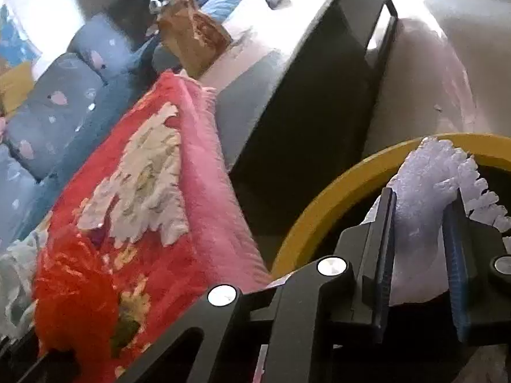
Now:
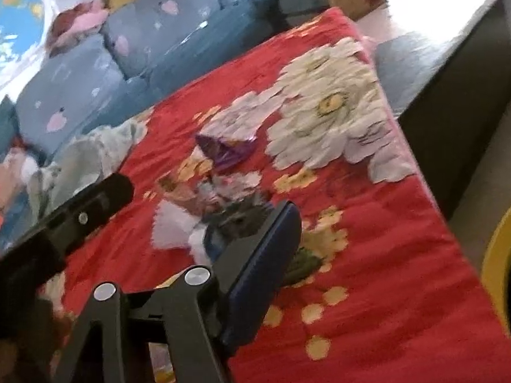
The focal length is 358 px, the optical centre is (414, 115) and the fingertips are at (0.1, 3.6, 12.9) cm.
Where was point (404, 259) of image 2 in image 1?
[176, 313]
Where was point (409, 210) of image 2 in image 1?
[180, 268]
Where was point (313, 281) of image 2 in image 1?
[136, 341]
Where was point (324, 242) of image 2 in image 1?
[138, 307]
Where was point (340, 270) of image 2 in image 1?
[148, 329]
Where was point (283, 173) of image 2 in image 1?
[119, 251]
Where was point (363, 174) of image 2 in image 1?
[159, 240]
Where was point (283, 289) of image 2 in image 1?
[122, 351]
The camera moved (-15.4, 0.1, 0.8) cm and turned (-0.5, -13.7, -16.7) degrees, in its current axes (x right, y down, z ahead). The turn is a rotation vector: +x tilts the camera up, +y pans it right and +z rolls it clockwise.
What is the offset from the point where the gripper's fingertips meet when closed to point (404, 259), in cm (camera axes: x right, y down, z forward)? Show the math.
Same point in image 1: (176, 313)
Lens distortion: too large to triangulate
Depth by eye ≈ 22.3 cm
Right of the camera ≈ -0.7 cm
Down from the camera ≈ 9.5 cm
Offset = (right, down, depth) − fingertips = (-0.7, 9.5, 22.3) − (0.1, 3.6, 12.9) = (-0.8, 5.9, 9.4) cm
Between the fingers? no
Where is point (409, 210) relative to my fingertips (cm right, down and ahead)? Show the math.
Same point in image 1: (180, 268)
Lens distortion: too large to triangulate
Depth by eye ≈ 25.8 cm
Right of the camera ≈ -0.4 cm
Down from the camera ≈ 7.0 cm
Offset = (right, down, depth) − fingertips = (-0.4, 7.0, 25.8) − (0.1, 3.6, 12.9) = (-0.5, 3.4, 12.9) cm
Between the fingers? no
